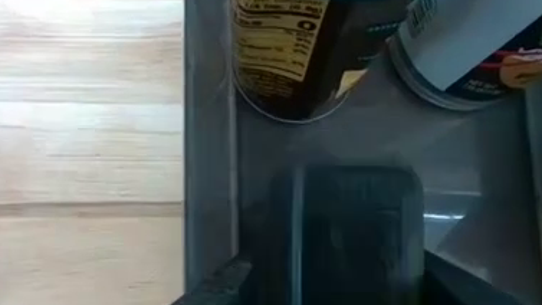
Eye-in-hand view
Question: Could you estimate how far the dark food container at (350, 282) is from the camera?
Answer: 8.6 cm

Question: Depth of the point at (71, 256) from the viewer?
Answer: 17.0 cm

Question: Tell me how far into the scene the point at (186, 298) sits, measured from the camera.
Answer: 7.9 cm

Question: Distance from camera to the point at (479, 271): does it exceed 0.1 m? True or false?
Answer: True

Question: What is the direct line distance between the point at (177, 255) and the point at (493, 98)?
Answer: 12.9 cm

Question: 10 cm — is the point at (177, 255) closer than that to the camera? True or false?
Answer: False

